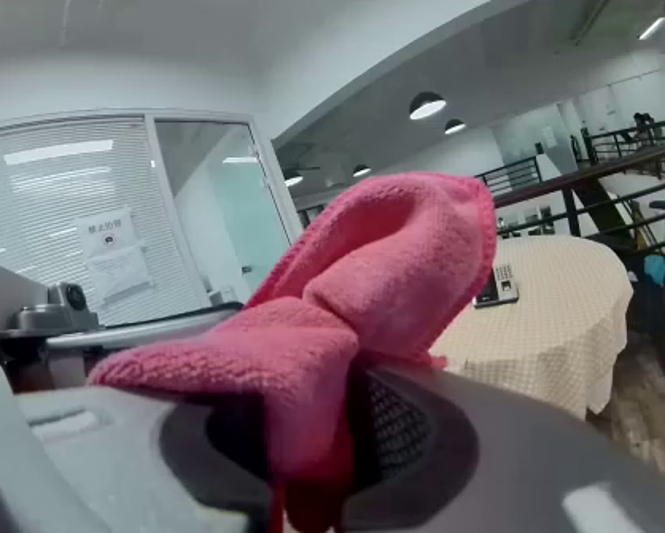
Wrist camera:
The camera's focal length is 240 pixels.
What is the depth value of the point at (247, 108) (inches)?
It's roughly 80.1 inches from the lens.
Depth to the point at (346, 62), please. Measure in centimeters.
I'd say 155.4 centimeters.
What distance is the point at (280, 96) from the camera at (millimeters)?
Roughly 2040 millimeters from the viewpoint.
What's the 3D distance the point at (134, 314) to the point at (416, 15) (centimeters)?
Straight line: 281.0 centimeters.
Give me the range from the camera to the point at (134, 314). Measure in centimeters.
Around 122.8 centimeters.
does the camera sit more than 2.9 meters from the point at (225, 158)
No
